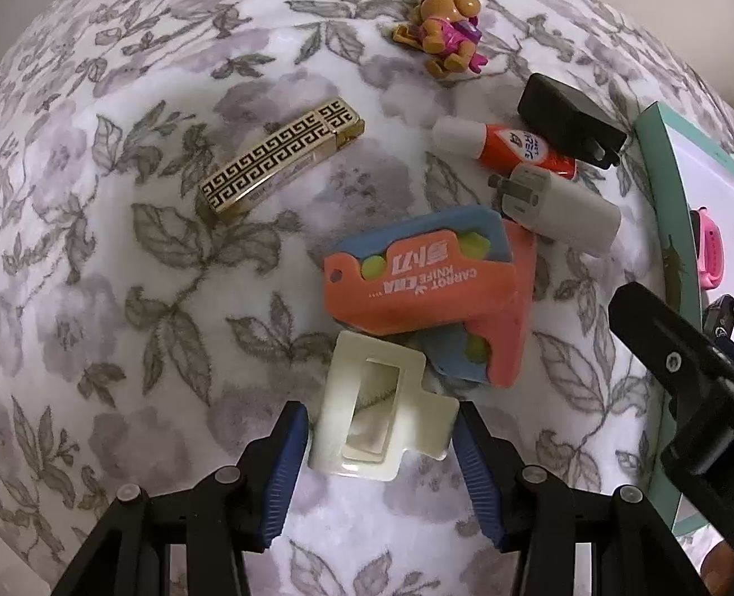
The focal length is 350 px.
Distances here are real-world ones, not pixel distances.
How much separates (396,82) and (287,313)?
0.457 ft

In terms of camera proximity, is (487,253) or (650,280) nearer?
(487,253)

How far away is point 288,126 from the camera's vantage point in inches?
5.62

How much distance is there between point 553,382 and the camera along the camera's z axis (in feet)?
0.472

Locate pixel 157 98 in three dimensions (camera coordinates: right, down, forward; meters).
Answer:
(-0.129, -0.126, 0.158)

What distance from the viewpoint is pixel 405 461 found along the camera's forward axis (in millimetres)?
135

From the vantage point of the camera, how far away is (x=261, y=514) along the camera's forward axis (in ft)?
0.201

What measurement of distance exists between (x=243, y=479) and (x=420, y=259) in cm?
8.7

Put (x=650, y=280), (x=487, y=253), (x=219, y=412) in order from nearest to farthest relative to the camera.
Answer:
(x=487, y=253) < (x=219, y=412) < (x=650, y=280)

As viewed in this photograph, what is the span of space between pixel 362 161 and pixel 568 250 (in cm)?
11.3

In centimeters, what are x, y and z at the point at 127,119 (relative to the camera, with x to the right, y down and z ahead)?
(-15.0, -11.5, 15.6)

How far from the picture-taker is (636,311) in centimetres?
8.0

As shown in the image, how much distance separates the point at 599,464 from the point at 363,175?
192mm

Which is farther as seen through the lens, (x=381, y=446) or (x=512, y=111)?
(x=512, y=111)

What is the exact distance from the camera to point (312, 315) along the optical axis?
0.144 m

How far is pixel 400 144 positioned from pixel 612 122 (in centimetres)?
11.2

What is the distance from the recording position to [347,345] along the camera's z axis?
0.378ft

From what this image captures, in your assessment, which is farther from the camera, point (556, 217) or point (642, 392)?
point (642, 392)

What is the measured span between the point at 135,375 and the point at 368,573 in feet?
0.478

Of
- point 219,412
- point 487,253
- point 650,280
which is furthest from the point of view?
point 650,280

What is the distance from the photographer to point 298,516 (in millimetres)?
128

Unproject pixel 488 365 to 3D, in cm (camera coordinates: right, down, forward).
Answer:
(4.7, 2.6, 12.6)

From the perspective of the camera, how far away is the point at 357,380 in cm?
11.2
